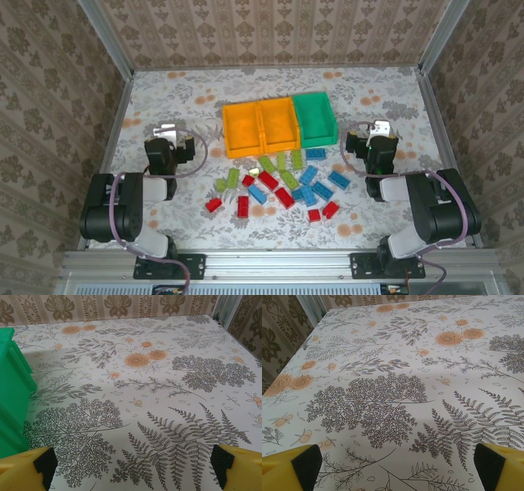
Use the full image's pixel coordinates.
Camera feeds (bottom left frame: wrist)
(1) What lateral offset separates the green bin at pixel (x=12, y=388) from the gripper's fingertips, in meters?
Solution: 0.127 m to the left
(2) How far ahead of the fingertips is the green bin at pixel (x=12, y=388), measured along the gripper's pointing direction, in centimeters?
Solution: 8.5 cm
